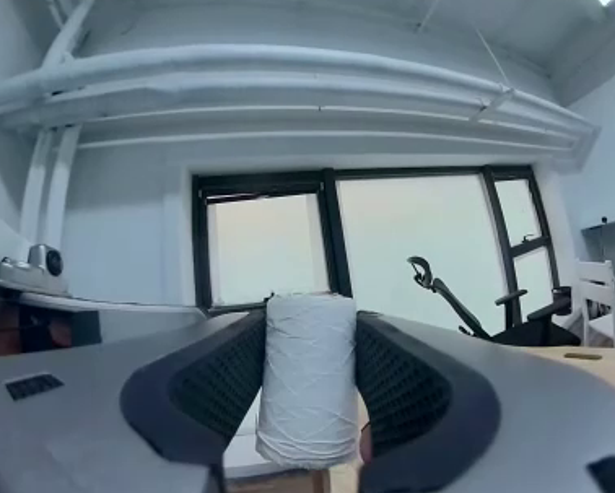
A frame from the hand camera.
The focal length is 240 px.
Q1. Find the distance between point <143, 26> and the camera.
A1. 107 centimetres

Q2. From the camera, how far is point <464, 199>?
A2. 201 centimetres

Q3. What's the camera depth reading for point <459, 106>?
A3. 129 centimetres

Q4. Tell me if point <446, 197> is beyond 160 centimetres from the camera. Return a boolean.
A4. true

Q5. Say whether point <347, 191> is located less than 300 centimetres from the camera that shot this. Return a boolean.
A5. true

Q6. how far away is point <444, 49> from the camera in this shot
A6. 162 centimetres

